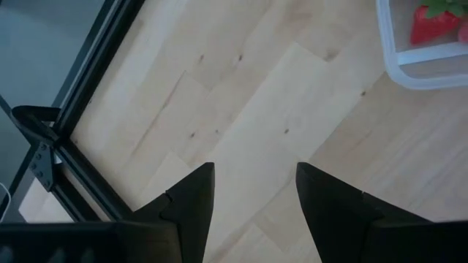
Horizontal and vertical move so the jaws point at the tub at (x=420, y=50) (centimeters)? No need to be exact.
Answer:
In its own frame, the gripper should go toward the tub at (x=420, y=50) by 16 centimetres to the right and 5 centimetres up.
What depth does the camera see the tub at (x=420, y=50) at (centimeters)? No need to be exact.
Answer:
The depth of the tub at (x=420, y=50) is 22 centimetres.
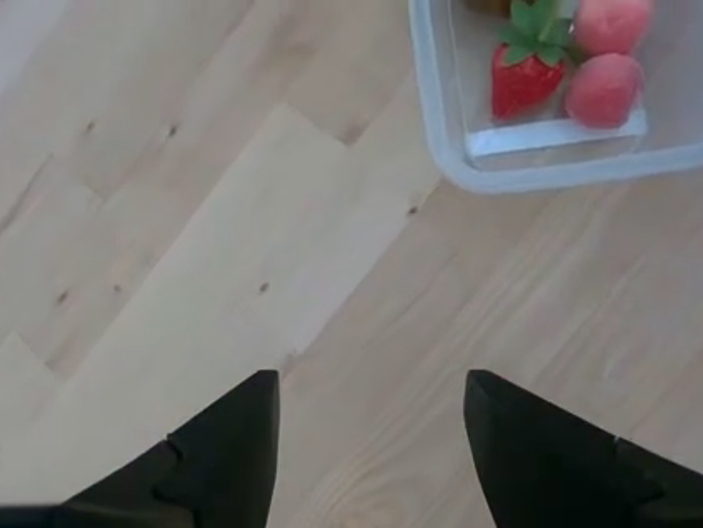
Horizontal and vertical move so the jaws point at the strawberry at (x=518, y=80) (centimeters)? No need to be exact.
Answer:
In its own frame, the gripper should go toward the strawberry at (x=518, y=80) by 7 centimetres to the right and 7 centimetres up.
What depth does the camera see the strawberry at (x=518, y=80) at (centimeters)? No need to be exact.
Answer:
The depth of the strawberry at (x=518, y=80) is 23 centimetres.
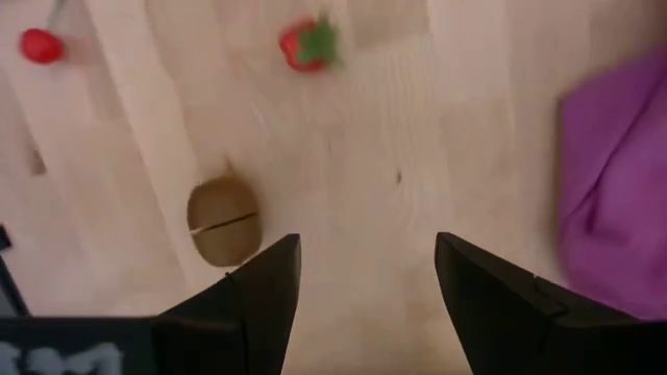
Horizontal and vertical move so the jaws point at the strawberry (centimeters)? No need to be exact.
Answer:
In its own frame, the gripper should go toward the strawberry by 3 centimetres to the left and 7 centimetres up.
What depth does the camera see the strawberry at (centimeters)? No need to be exact.
Answer:
The depth of the strawberry is 21 centimetres.
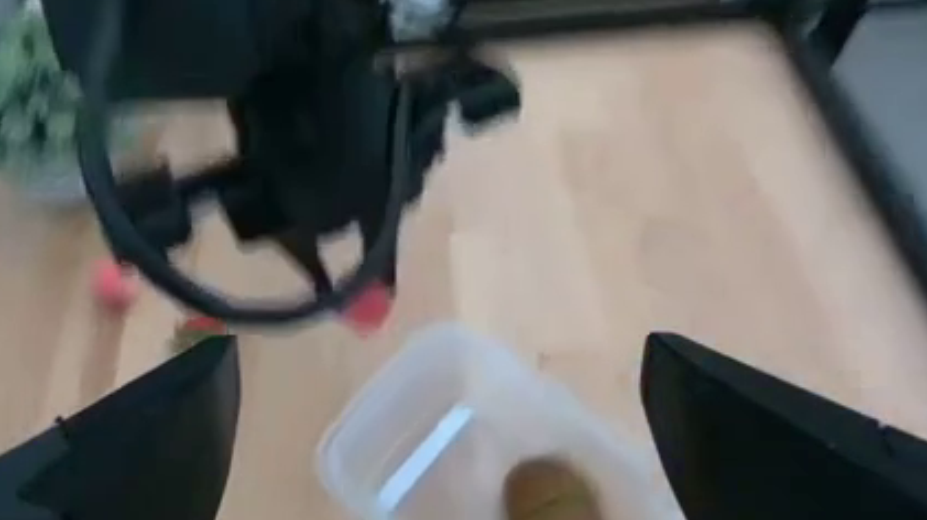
Horizontal and vertical move so the jaws point at the tub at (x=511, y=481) (centimeters)? No need to be exact.
Answer:
In its own frame, the gripper should go toward the tub by 6 centimetres to the right and 20 centimetres down.
What depth does the camera see the tub at (centimeters)? No need to be exact.
Answer:
The depth of the tub is 38 centimetres.
